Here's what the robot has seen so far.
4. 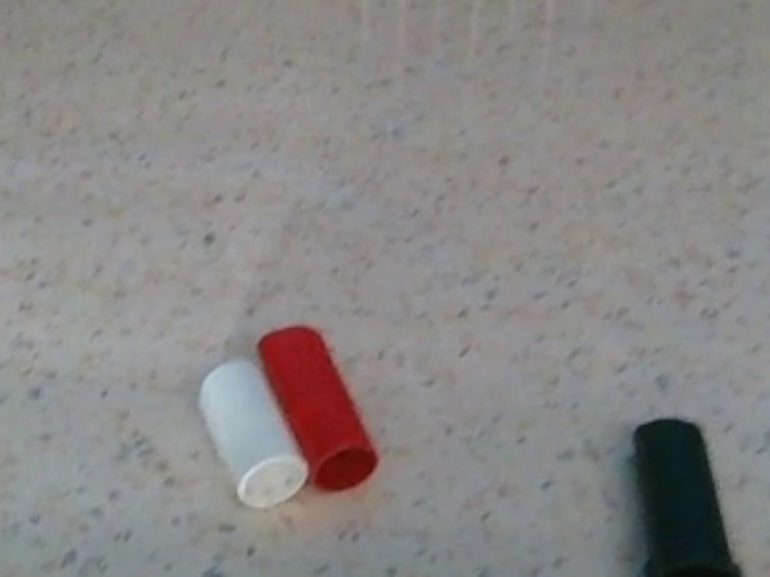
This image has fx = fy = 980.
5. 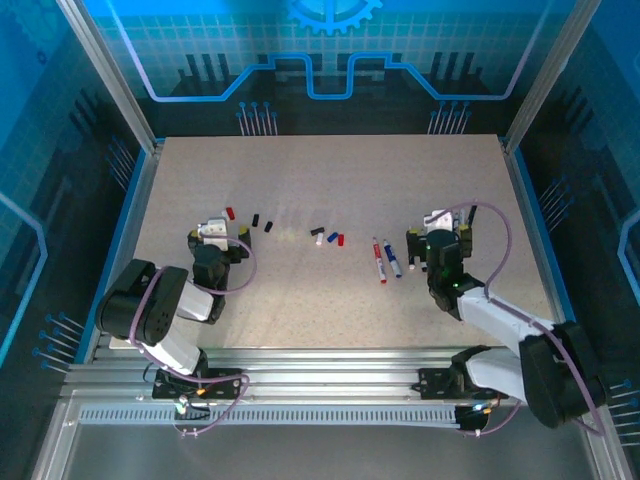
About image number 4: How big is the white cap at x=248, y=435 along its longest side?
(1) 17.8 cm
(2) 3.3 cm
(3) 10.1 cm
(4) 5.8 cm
(2)
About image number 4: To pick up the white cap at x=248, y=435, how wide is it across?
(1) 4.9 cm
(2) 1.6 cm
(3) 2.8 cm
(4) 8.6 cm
(2)
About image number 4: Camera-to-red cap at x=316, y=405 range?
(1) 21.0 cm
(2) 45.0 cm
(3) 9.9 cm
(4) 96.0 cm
(1)
